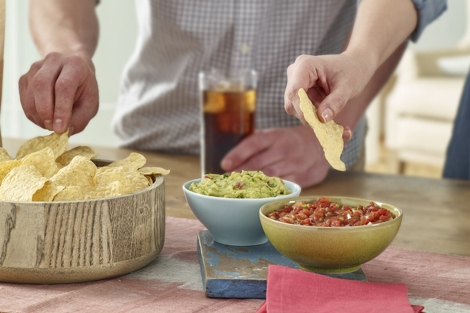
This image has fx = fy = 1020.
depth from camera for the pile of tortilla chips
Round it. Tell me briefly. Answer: Approximately 119 cm.
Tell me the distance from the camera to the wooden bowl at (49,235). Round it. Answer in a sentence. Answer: I'd estimate 107 cm.
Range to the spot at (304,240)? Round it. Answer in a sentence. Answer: I'd say 105 cm.
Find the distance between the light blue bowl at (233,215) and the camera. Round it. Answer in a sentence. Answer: The camera is 114 cm from the light blue bowl at (233,215).
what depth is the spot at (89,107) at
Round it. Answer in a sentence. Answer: It's 137 cm away.
